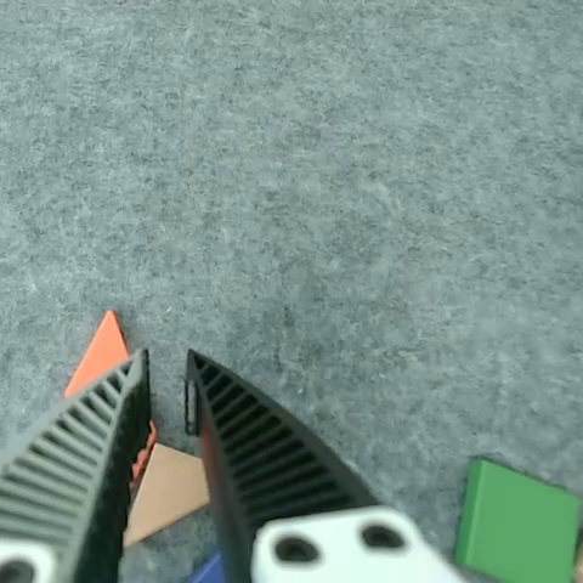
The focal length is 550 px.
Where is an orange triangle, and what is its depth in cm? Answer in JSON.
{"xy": [105, 351], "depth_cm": 19.0}
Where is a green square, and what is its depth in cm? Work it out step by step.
Location: (516, 527)
Opposite edges: (460, 515), (577, 534)
Size in the image = √((577 - 460)² + (534 - 515)²) = 119 px
True size ≈ 3.9 cm
Distance = focal length × true size / size in the image = 550 × 3.9 / 119 = 18.0 cm
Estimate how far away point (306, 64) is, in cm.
26.6
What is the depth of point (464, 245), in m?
0.234
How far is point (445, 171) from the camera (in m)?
0.248
